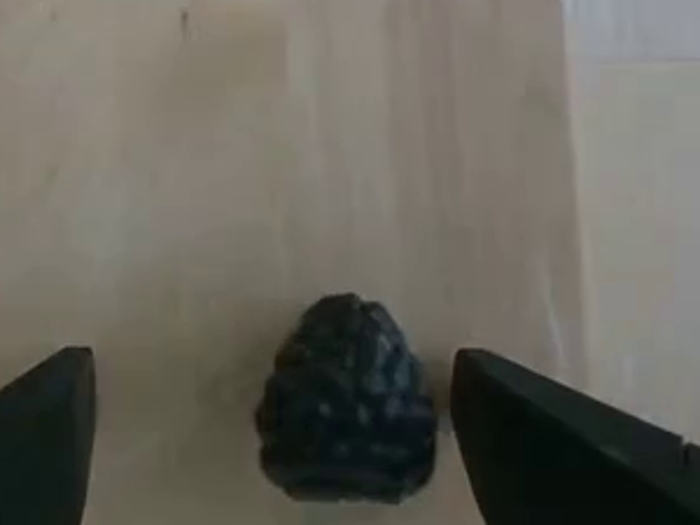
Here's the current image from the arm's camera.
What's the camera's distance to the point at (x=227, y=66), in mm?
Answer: 113 millimeters or so.
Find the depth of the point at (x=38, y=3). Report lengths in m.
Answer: It's roughly 0.108 meters from the lens.
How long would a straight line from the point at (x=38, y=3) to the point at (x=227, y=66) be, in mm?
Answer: My estimate is 30 millimeters.
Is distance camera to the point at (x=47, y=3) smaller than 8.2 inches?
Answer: Yes.
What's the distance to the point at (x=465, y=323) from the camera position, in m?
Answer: The depth is 0.117 meters.
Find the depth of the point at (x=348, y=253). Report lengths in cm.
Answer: 11.5 centimeters or so.
